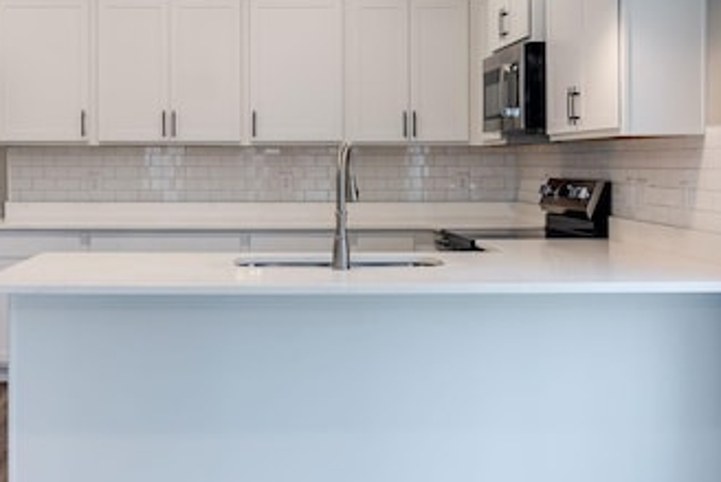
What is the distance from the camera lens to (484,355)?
9.68 feet

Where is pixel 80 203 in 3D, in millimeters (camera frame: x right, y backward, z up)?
(-1674, -5436, 222)

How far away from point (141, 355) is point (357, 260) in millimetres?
803

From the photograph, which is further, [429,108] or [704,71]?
[429,108]

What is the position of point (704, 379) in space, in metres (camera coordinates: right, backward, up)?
(1.05, -3.02, -0.42)

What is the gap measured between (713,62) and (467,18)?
2242 mm

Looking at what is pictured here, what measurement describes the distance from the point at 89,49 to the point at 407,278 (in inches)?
121

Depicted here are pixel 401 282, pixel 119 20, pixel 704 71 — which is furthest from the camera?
pixel 119 20

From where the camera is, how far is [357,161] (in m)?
5.58

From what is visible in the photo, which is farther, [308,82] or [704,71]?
[308,82]

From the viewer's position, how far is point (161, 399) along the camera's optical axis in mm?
2864

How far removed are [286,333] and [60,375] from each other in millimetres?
708

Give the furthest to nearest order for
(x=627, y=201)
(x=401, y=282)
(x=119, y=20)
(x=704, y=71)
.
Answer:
(x=119, y=20) > (x=627, y=201) > (x=704, y=71) > (x=401, y=282)

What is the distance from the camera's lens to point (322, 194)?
557 centimetres

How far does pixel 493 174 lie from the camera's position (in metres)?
5.69

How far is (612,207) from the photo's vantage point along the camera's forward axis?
4114 mm

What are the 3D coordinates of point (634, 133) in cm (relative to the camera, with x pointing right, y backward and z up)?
(91, -321, 37)

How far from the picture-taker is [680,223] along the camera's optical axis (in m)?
3.45

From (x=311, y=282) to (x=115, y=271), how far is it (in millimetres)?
622

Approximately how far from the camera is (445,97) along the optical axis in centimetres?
529

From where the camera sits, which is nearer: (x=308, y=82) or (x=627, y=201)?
(x=627, y=201)

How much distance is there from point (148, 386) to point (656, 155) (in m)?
2.09

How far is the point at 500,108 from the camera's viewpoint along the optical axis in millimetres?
4301
